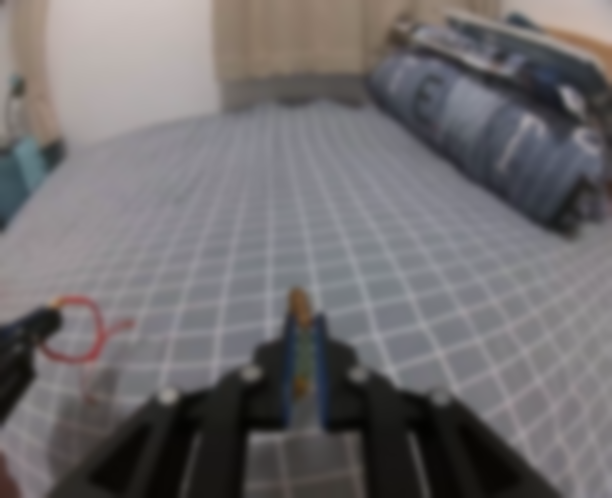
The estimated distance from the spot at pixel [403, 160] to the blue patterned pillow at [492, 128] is 9.6 in.
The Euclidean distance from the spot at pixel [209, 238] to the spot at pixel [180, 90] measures 32.9 in.
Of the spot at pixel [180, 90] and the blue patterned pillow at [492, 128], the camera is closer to the blue patterned pillow at [492, 128].
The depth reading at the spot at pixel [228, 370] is 7.9 in.
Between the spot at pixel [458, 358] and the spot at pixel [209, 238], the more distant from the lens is the spot at pixel [209, 238].
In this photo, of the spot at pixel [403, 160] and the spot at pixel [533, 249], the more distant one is the spot at pixel [403, 160].
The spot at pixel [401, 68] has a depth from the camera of 26.8 in.
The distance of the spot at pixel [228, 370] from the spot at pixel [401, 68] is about 36.6 in.
